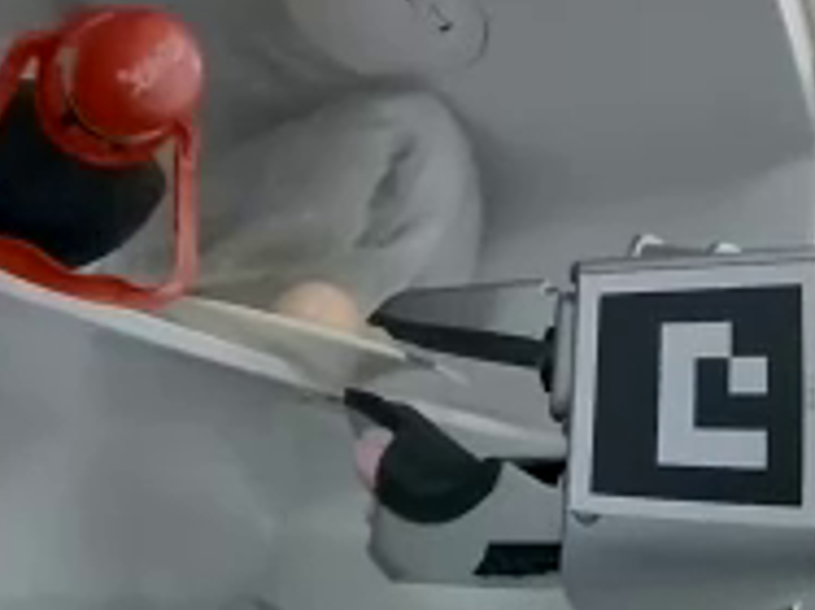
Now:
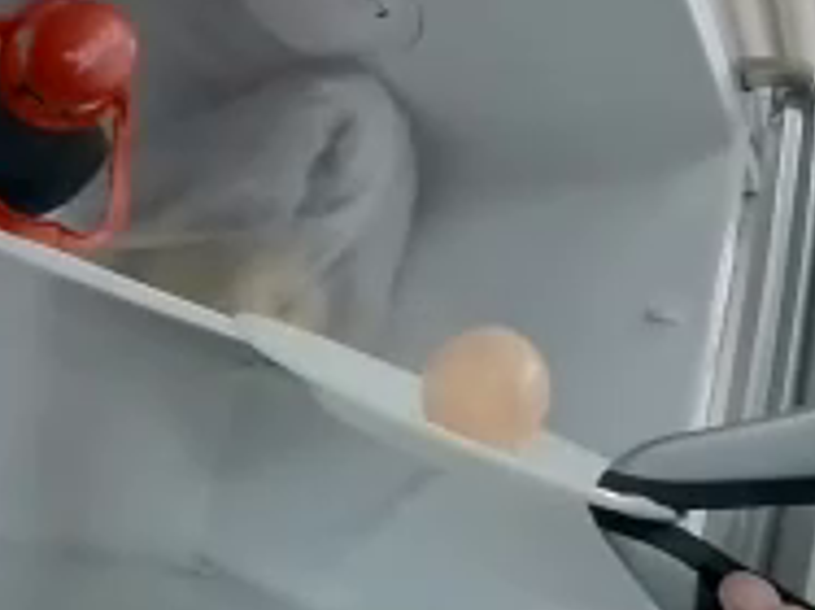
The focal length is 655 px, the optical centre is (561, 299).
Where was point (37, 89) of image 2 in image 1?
[84, 117]
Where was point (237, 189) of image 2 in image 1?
[293, 221]
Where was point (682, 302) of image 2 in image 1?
hidden
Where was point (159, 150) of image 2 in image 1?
[211, 183]
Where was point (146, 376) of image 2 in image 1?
[202, 420]
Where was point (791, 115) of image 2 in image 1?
out of view
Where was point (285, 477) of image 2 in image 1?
[352, 520]
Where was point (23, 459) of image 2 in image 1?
[77, 513]
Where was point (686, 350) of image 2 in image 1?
hidden
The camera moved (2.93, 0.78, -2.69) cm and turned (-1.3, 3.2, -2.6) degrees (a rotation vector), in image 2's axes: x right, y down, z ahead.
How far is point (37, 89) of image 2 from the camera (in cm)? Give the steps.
Same point in image 1: (84, 117)
Lens distortion: too large to triangulate
Estimated depth ≈ 15.7 cm
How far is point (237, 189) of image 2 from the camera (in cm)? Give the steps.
Same point in image 1: (293, 221)
Lens distortion: too large to triangulate
Estimated depth ≈ 41.9 cm
